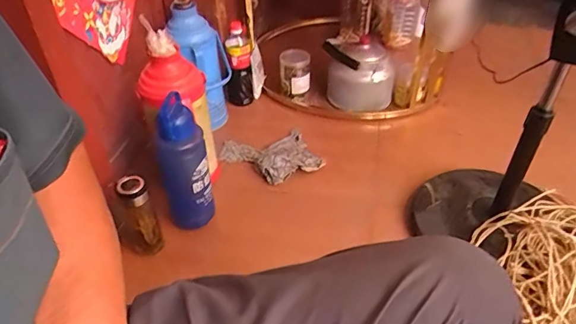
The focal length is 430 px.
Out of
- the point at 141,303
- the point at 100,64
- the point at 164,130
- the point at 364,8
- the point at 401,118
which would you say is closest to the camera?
the point at 141,303

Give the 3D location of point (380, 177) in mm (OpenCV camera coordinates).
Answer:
(237, 39, 1095)

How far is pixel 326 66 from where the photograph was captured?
140.0cm

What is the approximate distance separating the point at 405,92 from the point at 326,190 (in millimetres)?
402

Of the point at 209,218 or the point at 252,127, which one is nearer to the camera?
the point at 209,218

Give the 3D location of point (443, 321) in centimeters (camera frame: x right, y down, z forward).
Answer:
(11.9, 12.2, 32.9)

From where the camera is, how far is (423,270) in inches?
13.43

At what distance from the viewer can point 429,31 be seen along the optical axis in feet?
3.634

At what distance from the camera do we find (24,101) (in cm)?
29.7

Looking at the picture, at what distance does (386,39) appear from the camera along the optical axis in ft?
4.966

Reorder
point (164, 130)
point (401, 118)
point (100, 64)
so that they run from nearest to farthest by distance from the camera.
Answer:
point (164, 130)
point (100, 64)
point (401, 118)

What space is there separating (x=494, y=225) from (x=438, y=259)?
627 millimetres

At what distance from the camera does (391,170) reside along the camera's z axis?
1.101m

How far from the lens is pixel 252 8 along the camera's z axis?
130.5cm

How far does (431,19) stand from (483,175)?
400 millimetres

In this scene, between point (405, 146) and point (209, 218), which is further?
point (405, 146)

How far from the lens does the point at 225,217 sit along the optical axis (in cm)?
111.3

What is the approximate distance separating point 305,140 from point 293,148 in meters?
0.049

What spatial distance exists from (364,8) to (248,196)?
784mm

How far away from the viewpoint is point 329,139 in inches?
47.92

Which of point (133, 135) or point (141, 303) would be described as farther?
point (133, 135)

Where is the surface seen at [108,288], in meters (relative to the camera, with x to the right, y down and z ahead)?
(-0.131, 0.093, 0.315)

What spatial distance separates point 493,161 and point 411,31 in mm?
531
